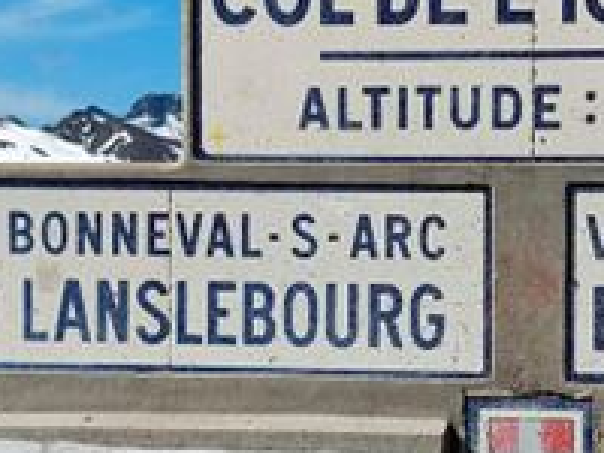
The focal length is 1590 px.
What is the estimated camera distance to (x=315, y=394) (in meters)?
3.80

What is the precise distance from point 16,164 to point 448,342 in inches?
44.9

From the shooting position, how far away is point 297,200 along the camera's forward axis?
386 centimetres

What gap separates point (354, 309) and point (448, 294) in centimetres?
23

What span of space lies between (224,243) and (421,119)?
0.56 meters

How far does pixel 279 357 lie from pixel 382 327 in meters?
0.26

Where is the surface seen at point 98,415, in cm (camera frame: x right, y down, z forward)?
(-49, 46, 394)

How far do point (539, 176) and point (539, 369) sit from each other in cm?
45

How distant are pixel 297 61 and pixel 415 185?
420mm

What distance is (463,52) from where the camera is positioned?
3.75 m

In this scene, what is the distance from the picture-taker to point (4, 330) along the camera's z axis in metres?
4.02

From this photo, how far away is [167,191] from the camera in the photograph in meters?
3.94

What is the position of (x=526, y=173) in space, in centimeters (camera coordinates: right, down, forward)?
(52, -12, 369)

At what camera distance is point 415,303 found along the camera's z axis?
3746mm

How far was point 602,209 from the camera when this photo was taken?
364 centimetres

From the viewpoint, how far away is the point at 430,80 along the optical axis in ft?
12.4

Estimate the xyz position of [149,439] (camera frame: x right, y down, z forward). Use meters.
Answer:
(-0.36, 0.51, 3.87)

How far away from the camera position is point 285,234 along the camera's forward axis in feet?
12.6
